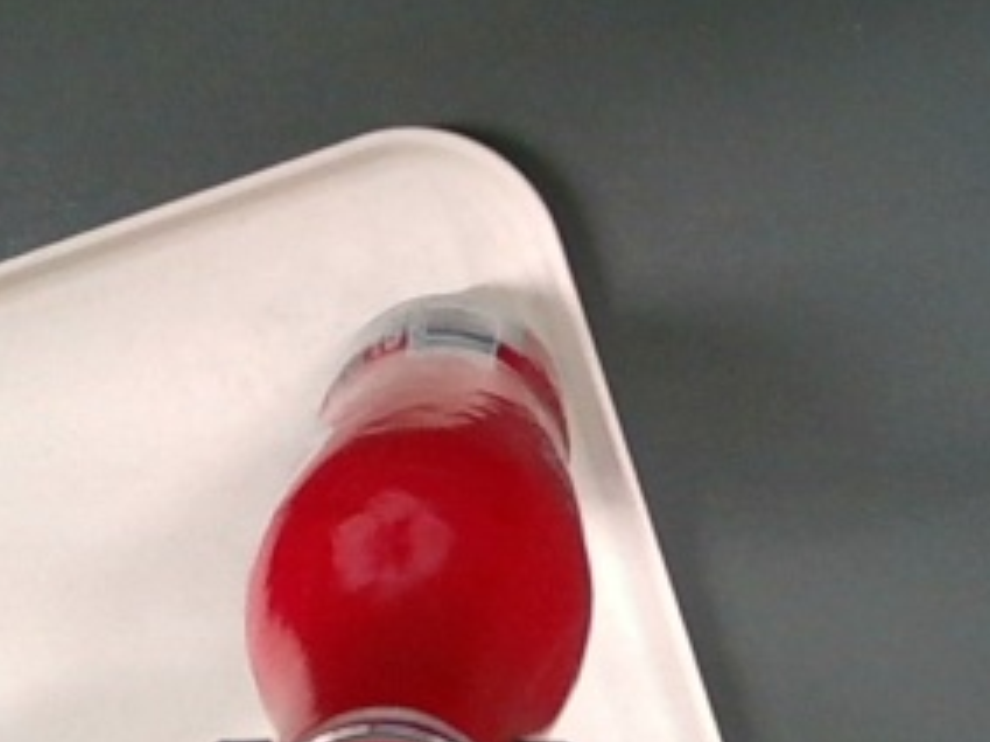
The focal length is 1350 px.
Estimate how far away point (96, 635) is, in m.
0.331
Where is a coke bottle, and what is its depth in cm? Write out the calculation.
Location: (421, 568)
Opposite edges: (258, 675), (573, 682)
Size in the image = √((573 − 258)² + (682 − 675)²) = 315 px
Physical size ≈ 4.3 cm
Distance from the camera = focal length × physical size / size in the image = 1350 × 4.3 / 315 = 18.4 cm
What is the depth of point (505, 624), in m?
0.175
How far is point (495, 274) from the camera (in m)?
0.309
